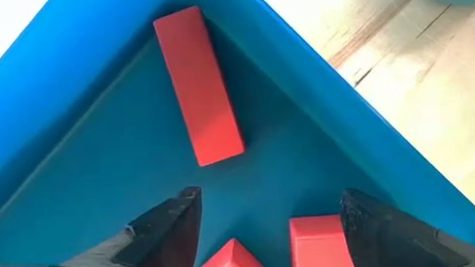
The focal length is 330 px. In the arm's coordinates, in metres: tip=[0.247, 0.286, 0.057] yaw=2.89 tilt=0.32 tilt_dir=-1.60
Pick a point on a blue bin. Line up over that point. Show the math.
Blue bin: at (54, 113)
Where the gripper would land: (276, 177)
Offset right in the image ≈ -0.110 m
Offset up in the image ≈ 0.035 m
Image right, in the arm's axes = (cos(yaw), sin(yaw)) = (cos(2.89), sin(2.89)) = (-0.969, 0.249)
Image up, in the arm's axes = (-sin(yaw), cos(yaw)) = (-0.249, -0.969)
Move = offset right * image right + offset up * image up = -0.110 * (-0.969, 0.249) + 0.035 * (-0.249, -0.969) = (0.098, -0.061) m
Goal = tip + move = (0.247, 0.286) + (0.098, -0.061) = (0.345, 0.225) m
Length of the move = sqrt(0.098^2 + (-0.061)^2) = 0.115 m
Already lined up (within 0.02 m)? 0.115 >= 0.02, so no
